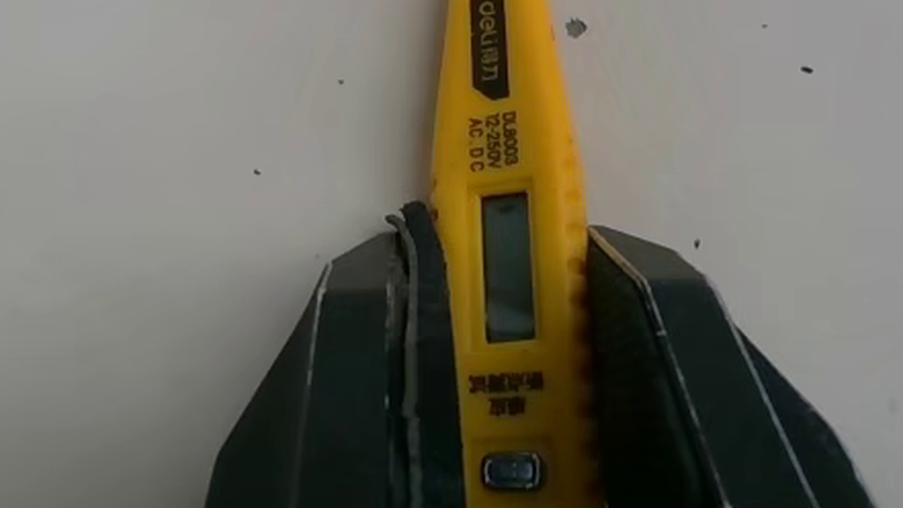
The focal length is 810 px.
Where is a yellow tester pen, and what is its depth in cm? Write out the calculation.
Position in the image: (504, 185)
Edges: (441, 237), (584, 227)
Apparent size = sqrt((584 - 441)^2 + (237 - 227)^2) = 143 px
True size: about 1.7 cm
Depth = focal length * true size / apparent size = 810 * 1.7 / 143 = 9.6 cm
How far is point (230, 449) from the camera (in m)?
0.064
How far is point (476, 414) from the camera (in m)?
0.087
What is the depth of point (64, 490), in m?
0.093
